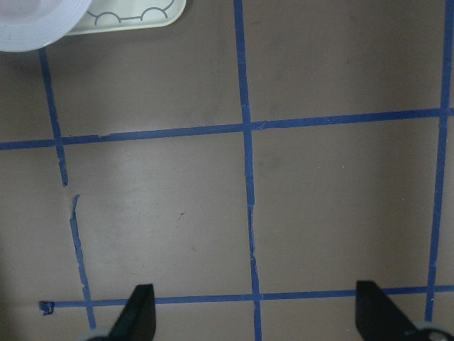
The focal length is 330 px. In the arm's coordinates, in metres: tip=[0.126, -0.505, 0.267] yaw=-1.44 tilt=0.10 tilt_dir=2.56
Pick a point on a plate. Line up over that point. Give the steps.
Plate: pixel (32, 24)
Spot straight below the gripper: (251, 181)
Error right in the picture ≈ -0.250 m
Error up in the picture ≈ 0.190 m
Picture right, in the arm's axes = (cos(yaw), sin(yaw)) = (cos(-1.44), sin(-1.44)) = (0.130, -0.991)
Picture up, in the arm's axes = (-sin(yaw), cos(yaw)) = (0.991, 0.130)
Move = error right · picture right + error up · picture up = -0.250 · (0.130, -0.991) + 0.190 · (0.991, 0.130) = (0.156, 0.272) m
Target = tip + move = (0.126, -0.505) + (0.156, 0.272) = (0.282, -0.233) m
Distance to move = √(0.156² + 0.272²) = 0.314 m
Lined up already (within 0.02 m)? 0.314 ≥ 0.02, so no
